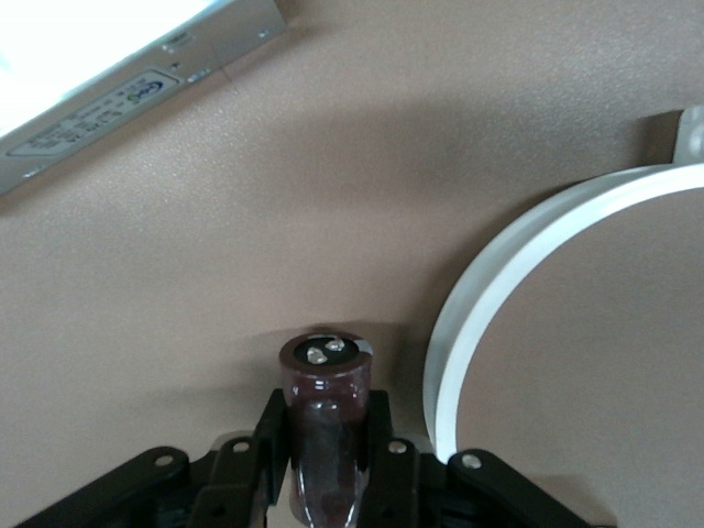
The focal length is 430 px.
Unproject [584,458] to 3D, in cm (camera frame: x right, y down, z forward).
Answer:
(9.5, 7.9, 17.5)

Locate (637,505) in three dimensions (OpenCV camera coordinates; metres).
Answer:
(0.122, 0.102, 0.183)

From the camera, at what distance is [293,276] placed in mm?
152

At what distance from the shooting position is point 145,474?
104mm

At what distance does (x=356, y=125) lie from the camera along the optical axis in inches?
5.49

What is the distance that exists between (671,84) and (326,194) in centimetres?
11.8

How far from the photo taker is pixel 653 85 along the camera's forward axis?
0.138 meters

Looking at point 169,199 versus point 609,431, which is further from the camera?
point 609,431

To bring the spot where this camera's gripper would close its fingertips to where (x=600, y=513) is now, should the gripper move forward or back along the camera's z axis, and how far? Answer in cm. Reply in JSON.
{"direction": "forward", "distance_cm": 1.9}

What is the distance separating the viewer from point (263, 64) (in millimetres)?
134

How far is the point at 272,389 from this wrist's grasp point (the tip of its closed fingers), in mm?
27

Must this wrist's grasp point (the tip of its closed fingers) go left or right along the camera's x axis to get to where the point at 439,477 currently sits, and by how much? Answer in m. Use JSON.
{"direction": "right", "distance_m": 0.032}

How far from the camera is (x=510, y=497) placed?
0.095m

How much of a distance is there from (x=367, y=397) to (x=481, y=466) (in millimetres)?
42

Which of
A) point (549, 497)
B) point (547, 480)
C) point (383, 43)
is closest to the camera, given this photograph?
point (549, 497)

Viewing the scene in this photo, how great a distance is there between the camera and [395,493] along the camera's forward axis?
0.091m

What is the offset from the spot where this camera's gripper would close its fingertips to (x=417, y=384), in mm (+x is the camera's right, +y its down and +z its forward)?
(34, -17, 1)

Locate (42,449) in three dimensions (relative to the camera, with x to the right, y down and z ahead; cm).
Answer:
(-12.5, 7.2, 16.9)

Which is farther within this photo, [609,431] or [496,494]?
[609,431]

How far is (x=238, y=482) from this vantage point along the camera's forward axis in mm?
97

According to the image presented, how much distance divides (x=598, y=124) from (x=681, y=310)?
78 millimetres

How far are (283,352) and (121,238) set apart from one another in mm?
70

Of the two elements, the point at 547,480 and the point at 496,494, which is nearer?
the point at 496,494

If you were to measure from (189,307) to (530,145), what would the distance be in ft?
0.433

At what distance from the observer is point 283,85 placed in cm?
13.6

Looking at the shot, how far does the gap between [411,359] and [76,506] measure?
109 mm

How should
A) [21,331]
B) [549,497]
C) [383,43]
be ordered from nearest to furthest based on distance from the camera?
1. [549,497]
2. [383,43]
3. [21,331]
